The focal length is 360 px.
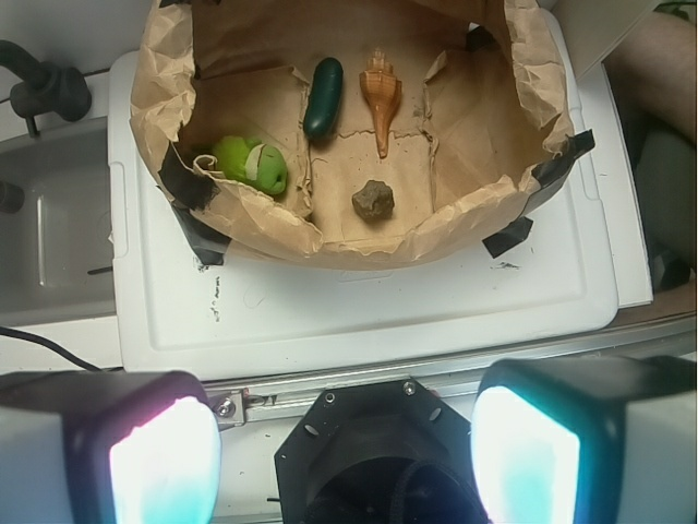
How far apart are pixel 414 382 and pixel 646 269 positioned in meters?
0.227

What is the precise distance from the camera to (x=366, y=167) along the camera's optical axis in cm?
30.3

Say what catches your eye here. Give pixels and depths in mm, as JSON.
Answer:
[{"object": "shell", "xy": [380, 93], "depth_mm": 285}, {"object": "white lid", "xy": [360, 307], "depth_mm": 292}]

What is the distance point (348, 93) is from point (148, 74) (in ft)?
0.555

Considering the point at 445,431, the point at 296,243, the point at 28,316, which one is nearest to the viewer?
the point at 296,243

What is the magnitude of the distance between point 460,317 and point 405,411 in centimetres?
8.6

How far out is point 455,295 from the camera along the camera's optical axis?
0.955 feet

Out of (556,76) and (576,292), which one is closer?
(556,76)

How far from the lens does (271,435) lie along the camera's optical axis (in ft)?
0.953

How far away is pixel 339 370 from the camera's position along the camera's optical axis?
0.945 feet

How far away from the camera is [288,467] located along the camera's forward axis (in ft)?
0.862

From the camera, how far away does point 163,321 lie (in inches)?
11.60

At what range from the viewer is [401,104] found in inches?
12.03

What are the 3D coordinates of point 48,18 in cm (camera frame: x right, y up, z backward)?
(-23.2, 20.4, -25.8)

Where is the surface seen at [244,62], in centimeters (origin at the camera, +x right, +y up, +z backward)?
(-7.5, 17.8, -30.5)

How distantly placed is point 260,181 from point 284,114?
0.240ft

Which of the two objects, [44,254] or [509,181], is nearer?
[509,181]

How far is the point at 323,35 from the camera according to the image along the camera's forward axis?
0.297 metres
